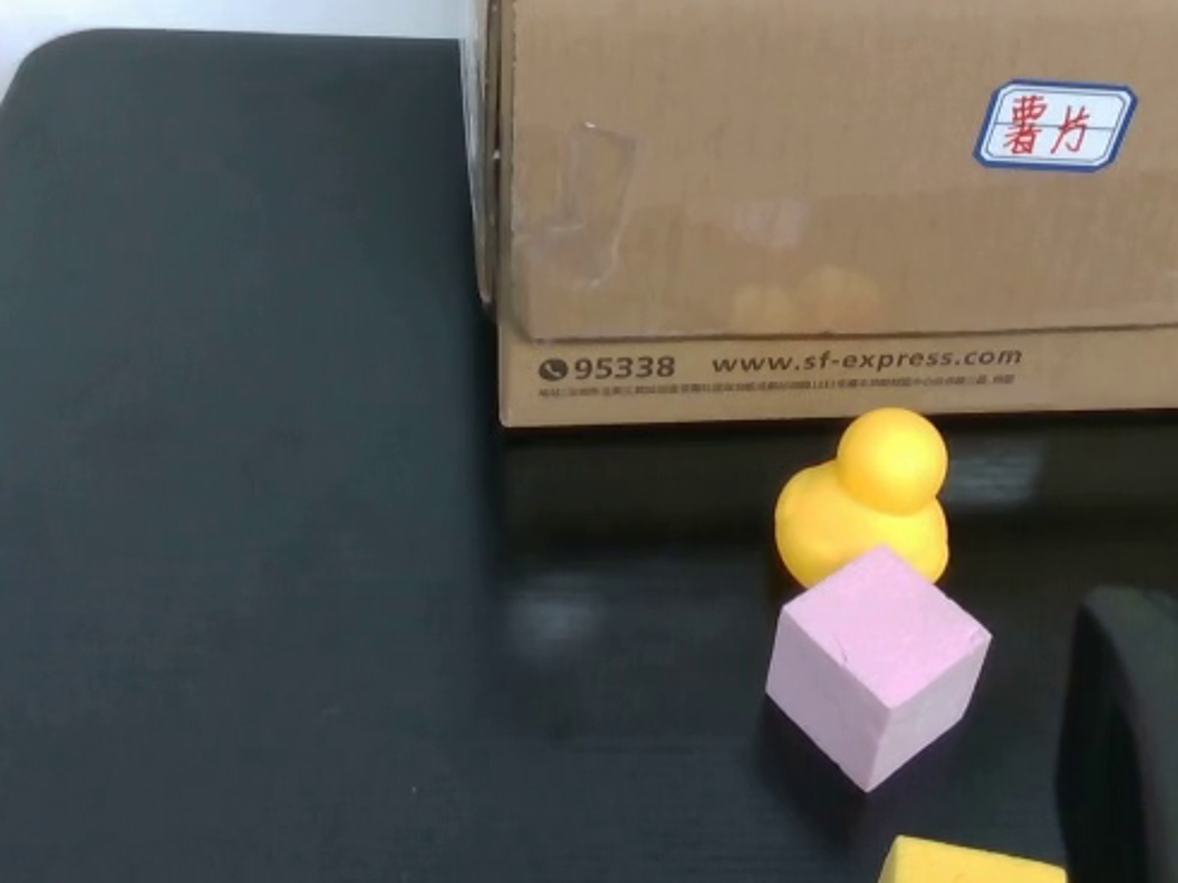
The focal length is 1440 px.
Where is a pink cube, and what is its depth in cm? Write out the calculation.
Pixel: (876, 653)
Edge pixels: (807, 593), (944, 731)
Size in the image = sqrt((944 - 807)**2 + (731 - 593)**2) = 194 px
Physical size ~ 4.9 cm
Depth = focal length * physical size / size in the image = 1440 * 4.9 / 194 = 36.4 cm
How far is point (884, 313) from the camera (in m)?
0.425
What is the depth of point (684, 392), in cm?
43.9
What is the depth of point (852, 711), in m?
0.345
